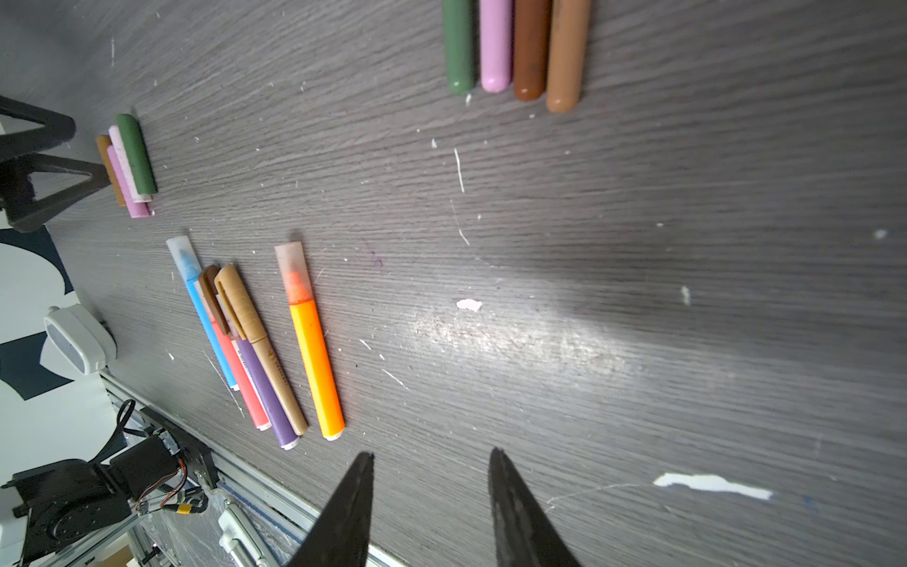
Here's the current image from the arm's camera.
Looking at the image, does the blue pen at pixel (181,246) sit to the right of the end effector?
no

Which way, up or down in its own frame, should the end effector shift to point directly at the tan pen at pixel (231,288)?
down

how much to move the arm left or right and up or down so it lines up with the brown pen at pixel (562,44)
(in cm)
4.1 centimetres to the right, 10.6 centimetres up

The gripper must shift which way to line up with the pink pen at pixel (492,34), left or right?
right

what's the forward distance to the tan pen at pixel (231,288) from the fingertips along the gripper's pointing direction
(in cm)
roughly 15.2 centimetres

